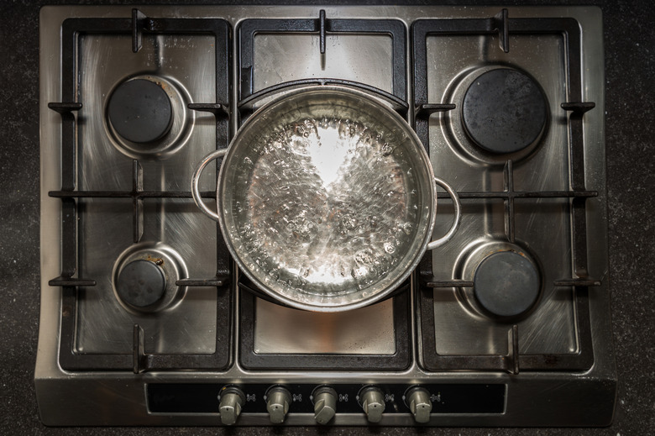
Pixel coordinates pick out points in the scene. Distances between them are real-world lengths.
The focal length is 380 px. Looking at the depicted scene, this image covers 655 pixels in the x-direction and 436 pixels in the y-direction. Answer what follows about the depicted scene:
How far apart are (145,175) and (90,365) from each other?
336mm

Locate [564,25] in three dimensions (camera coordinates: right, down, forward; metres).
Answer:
(0.41, -0.33, 0.64)

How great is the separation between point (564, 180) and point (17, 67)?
3.37 feet

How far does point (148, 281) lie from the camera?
0.62 m

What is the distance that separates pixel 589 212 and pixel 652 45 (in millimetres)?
357

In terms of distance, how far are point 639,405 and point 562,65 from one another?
653 mm

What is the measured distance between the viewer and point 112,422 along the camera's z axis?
2.18 ft

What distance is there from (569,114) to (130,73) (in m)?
0.77

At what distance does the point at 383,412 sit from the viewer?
2.14 ft

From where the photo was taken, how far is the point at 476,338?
650mm

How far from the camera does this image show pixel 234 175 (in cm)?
59

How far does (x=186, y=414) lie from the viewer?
25.7 inches

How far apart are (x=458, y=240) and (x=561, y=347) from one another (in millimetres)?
257

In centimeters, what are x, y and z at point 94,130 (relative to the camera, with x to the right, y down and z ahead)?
(-41, -15, 66)

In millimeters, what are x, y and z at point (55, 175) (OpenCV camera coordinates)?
(-472, -73, 652)

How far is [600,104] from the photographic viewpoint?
0.65 m

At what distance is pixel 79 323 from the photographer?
2.15 feet

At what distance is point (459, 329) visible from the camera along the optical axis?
0.65m
